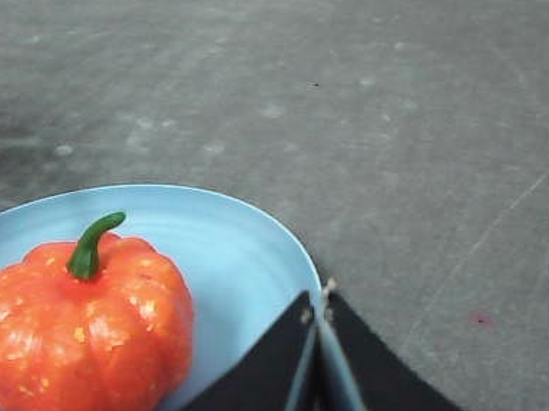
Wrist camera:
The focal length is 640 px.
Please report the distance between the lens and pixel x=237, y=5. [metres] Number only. 0.684
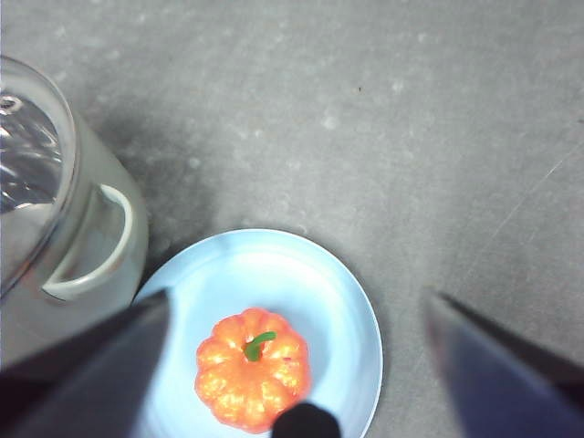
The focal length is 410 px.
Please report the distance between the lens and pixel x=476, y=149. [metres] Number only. 0.404
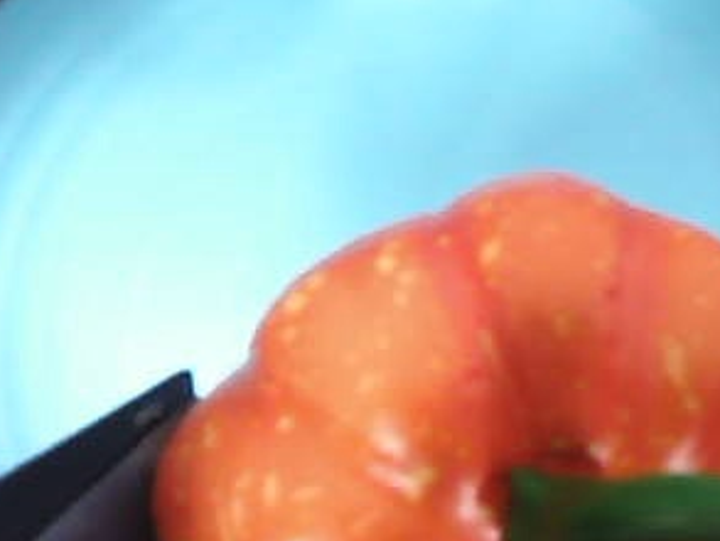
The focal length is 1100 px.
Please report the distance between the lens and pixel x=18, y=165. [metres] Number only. 0.230
